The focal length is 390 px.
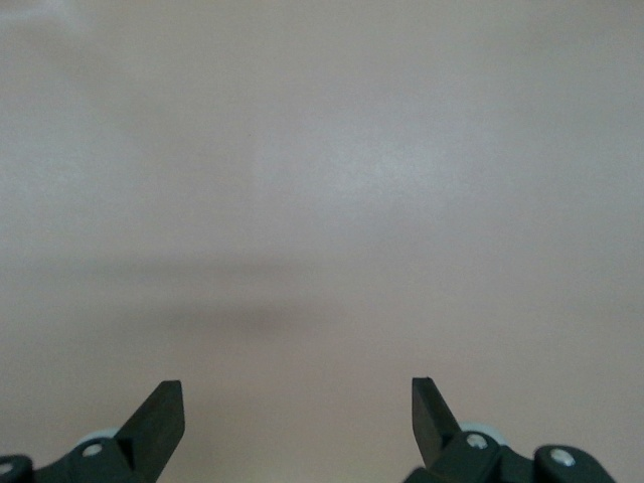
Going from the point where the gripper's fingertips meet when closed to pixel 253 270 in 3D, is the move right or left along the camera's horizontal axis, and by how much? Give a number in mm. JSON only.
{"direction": "left", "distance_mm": 106}

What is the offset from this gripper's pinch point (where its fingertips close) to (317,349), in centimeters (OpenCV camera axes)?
(-0.1, 11.9, 48.8)

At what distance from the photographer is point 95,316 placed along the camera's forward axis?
2.102 feet

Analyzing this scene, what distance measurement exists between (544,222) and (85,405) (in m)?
0.83

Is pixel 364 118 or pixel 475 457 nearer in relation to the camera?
pixel 475 457

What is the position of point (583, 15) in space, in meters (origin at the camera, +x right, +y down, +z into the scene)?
(0.405, -0.357, 0.605)

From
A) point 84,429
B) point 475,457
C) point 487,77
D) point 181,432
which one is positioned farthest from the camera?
point 84,429

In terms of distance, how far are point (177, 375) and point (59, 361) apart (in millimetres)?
198

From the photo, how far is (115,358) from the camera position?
647mm

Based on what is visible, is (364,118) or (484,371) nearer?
(364,118)

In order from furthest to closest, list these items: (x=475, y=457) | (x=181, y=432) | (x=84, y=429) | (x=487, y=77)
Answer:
(x=84, y=429), (x=487, y=77), (x=181, y=432), (x=475, y=457)

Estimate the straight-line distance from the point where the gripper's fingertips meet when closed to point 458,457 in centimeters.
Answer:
7.7

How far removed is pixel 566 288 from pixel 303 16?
2.015 feet

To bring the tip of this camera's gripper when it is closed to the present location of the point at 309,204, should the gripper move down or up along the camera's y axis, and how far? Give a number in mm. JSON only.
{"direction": "up", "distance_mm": 122}

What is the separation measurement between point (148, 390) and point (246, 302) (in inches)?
8.91

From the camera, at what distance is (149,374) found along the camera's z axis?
2.135ft

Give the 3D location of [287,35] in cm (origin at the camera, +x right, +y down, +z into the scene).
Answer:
(-5.8, -32.3, 60.4)

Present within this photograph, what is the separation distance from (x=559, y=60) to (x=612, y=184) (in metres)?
0.22

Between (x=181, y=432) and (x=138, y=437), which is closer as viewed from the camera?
(x=138, y=437)

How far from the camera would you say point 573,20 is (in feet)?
1.99

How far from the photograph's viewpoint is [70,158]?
0.62 m

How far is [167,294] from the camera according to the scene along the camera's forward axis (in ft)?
2.10

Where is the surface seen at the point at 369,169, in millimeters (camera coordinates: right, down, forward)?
(73, -118, 626)

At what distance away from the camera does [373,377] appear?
25.89 inches

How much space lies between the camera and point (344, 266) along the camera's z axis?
2.099 feet

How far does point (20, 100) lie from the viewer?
1.994 ft

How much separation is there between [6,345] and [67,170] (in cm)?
31.2
